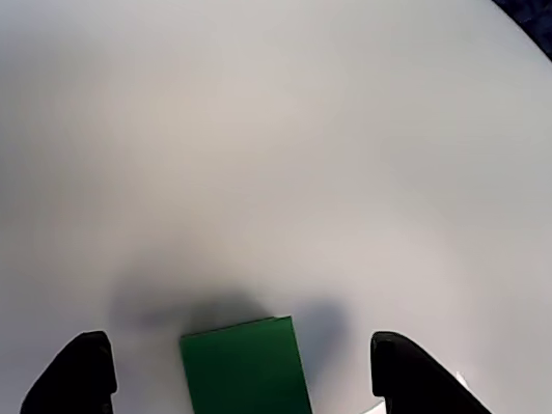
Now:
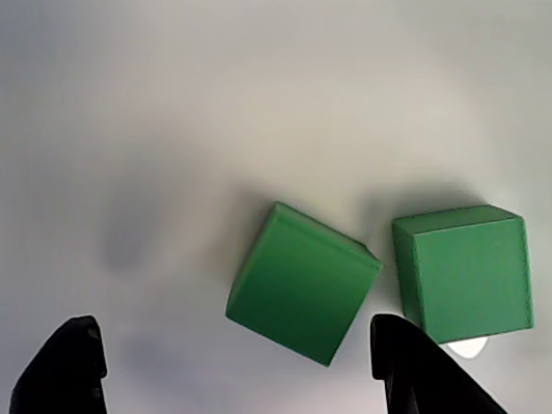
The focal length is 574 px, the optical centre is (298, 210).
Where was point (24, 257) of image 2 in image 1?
[26, 373]
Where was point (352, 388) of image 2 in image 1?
out of view
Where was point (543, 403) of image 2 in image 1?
out of view
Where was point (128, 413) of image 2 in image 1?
out of view
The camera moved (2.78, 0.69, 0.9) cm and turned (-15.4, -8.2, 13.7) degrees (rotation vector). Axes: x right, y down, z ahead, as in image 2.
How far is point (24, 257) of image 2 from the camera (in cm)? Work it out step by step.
In image 1: (26, 373)
Lens distortion: too large to triangulate
Depth by eye ≈ 13.0 cm
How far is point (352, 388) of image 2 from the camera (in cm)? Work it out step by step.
In image 1: out of view, so can't triangulate
Depth by eye ≈ 14.0 cm
